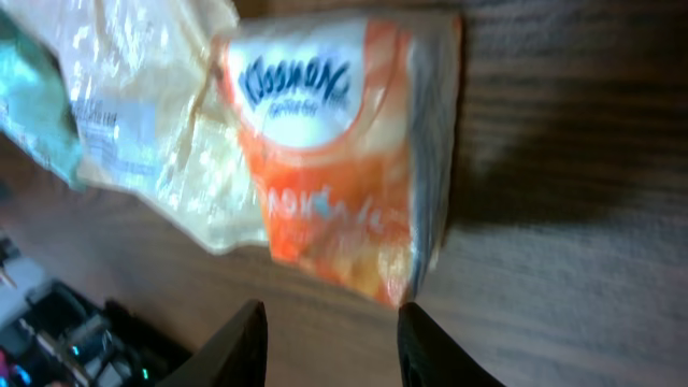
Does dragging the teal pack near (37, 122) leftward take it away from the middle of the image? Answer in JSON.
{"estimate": "yes"}
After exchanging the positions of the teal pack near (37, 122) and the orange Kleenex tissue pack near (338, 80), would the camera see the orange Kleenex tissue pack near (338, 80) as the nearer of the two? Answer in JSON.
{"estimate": "no"}
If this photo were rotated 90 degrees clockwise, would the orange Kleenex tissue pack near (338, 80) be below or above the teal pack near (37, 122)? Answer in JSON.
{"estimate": "below"}
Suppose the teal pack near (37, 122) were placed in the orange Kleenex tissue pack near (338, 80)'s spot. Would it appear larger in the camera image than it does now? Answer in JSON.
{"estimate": "yes"}
